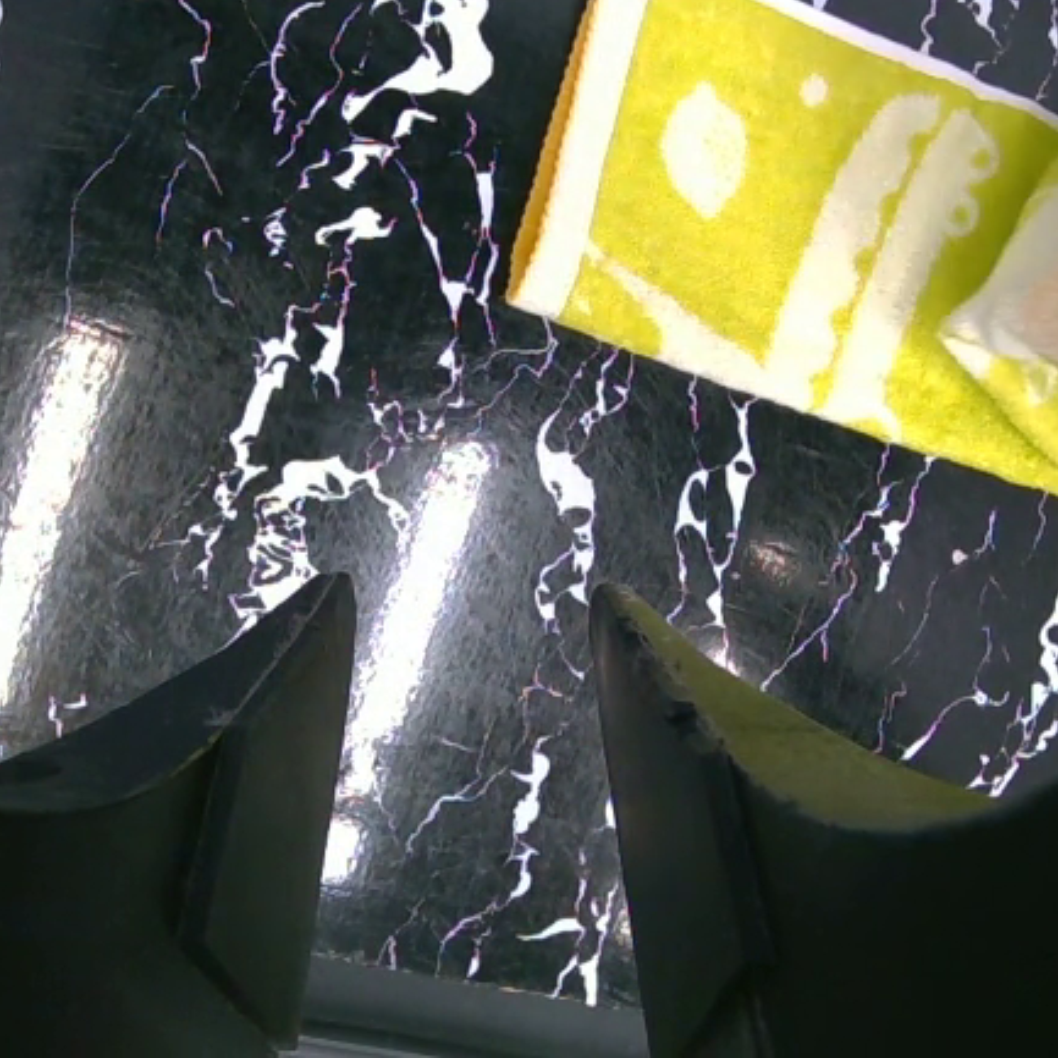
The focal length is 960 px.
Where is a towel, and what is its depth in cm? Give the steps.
Pixel: (783, 201)
Edge pixels: (797, 406), (930, 59)
Span in pixels = sqrt((930 - 797)^2 + (406 - 59)^2) = 372 px
True span: about 12.7 cm
Depth = focal length * true span / span in pixels = 960 * 12.7 / 372 = 32.8 cm
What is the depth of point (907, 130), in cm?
31.6
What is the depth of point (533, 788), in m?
0.324
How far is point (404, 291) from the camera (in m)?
0.293
